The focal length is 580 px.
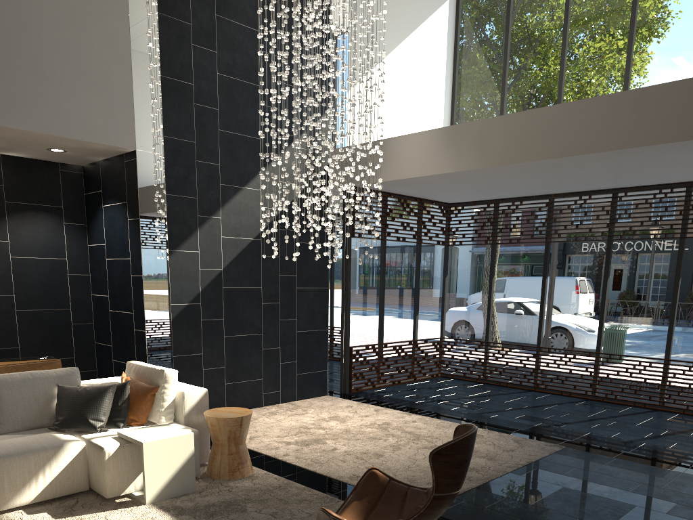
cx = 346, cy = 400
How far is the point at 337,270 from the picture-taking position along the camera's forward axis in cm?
788

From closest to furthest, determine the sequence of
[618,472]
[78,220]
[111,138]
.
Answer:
[618,472] < [111,138] < [78,220]

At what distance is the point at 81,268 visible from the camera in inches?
266

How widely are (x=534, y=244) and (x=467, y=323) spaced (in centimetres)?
160

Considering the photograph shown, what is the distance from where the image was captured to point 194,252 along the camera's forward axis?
20.7 ft

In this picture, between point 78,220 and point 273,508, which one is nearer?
point 273,508

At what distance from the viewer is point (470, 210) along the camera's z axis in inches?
359

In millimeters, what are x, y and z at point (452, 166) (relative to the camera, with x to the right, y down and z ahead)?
(1197, -2644, 6597)

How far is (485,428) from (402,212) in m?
3.83

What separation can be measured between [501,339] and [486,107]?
11.3 feet

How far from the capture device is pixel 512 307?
8832 millimetres

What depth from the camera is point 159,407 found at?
15.4ft

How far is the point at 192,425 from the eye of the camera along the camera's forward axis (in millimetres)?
4834

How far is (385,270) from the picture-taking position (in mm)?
8486

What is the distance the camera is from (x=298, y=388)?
25.3ft

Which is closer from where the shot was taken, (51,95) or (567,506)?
(567,506)

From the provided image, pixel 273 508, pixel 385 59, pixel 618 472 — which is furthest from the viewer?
pixel 385 59

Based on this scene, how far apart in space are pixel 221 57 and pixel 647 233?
18.0ft

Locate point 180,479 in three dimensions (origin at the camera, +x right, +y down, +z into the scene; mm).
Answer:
(-1224, 580, 4300)

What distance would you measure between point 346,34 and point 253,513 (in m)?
4.62

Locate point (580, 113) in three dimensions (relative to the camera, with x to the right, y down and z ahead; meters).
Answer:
(2.23, -2.73, 5.56)

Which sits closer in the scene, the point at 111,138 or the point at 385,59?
the point at 111,138

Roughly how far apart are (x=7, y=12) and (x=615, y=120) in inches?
209
